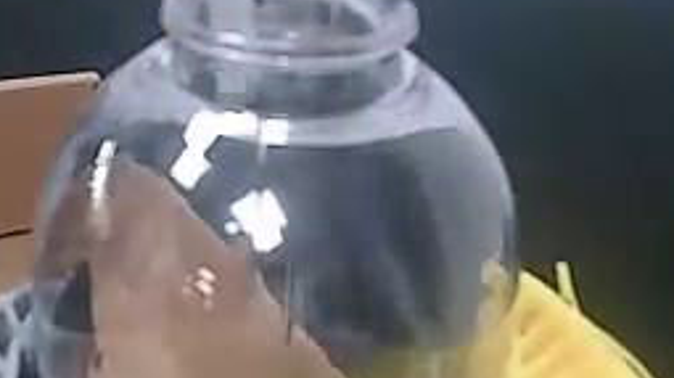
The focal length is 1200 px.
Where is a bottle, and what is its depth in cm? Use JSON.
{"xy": [273, 286], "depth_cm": 9.5}
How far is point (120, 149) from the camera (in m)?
0.102
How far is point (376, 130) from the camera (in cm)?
9.6
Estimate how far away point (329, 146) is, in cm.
9.6
